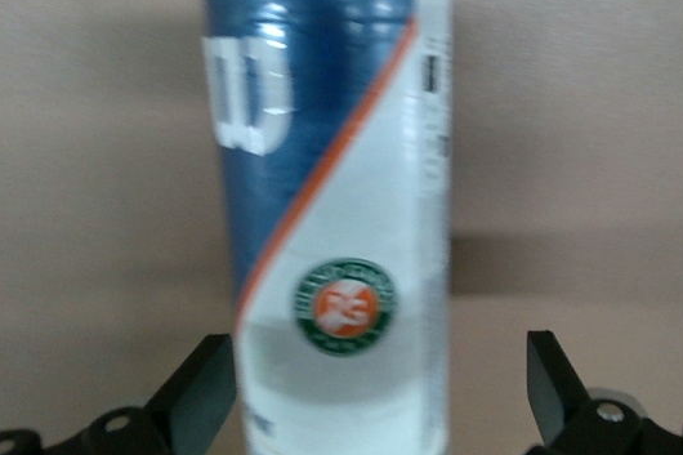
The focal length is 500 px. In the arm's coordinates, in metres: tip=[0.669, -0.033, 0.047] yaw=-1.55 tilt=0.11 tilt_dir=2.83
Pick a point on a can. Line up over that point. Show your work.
Can: at (326, 40)
Where the gripper would land: (381, 340)
Error right in the picture ≈ -0.007 m
Error up in the picture ≈ 0.096 m
Picture right, in the arm's axes = (cos(yaw), sin(yaw)) = (cos(-1.55), sin(-1.55)) = (0.021, -1.000)
Picture up, in the arm's axes = (-sin(yaw), cos(yaw)) = (1.000, 0.021)
Move = error right * picture right + error up * picture up = -0.007 * (0.021, -1.000) + 0.096 * (1.000, 0.021) = (0.096, 0.009) m
Target = tip + move = (0.669, -0.033) + (0.096, 0.009) = (0.765, -0.024) m
Length of the move = sqrt(0.096^2 + 0.009^2) = 0.096 m
Already lined up (within 0.02 m)? 0.096 >= 0.02, so no
